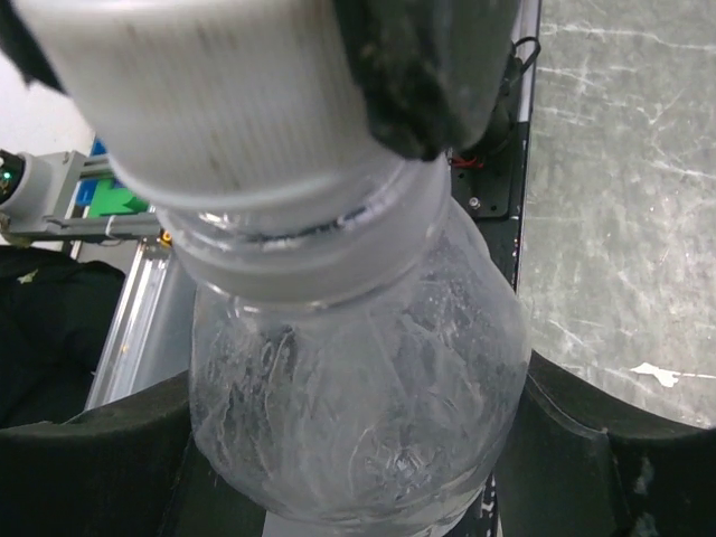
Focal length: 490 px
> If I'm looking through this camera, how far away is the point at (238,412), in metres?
Roughly 0.081 meters from the viewpoint.
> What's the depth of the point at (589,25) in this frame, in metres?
It's 0.519 meters away.
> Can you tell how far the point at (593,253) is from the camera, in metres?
It's 0.439 meters away.
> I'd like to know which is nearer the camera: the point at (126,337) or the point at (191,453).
Looks like the point at (191,453).
